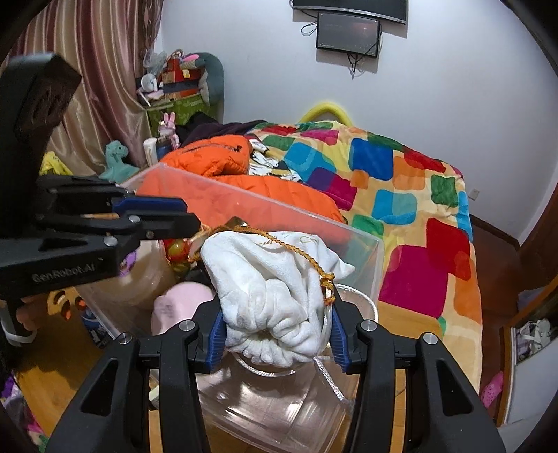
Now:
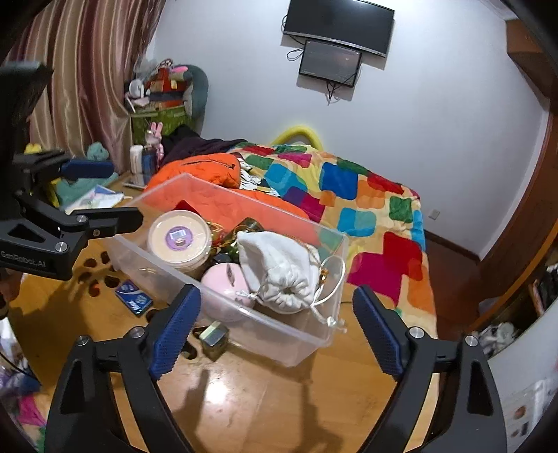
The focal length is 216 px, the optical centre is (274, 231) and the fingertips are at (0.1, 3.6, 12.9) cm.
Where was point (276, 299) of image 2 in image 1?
[242, 351]
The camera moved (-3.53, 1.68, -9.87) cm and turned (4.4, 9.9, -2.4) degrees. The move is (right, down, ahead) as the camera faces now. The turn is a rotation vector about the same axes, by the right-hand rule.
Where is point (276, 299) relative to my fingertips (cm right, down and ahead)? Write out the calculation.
In image 1: (242, 351)
Lens distortion: too large to triangulate
Depth ≈ 17.9 cm
Right of the camera ≈ 0.1 cm
Down from the camera ≈ 5.9 cm
From the fingertips = (right, down, depth) − fingertips = (0.1, 5.9, 17.9) − (0.1, 3.6, 12.9) = (0.0, 2.3, 5.0) cm
Between the fingers? no
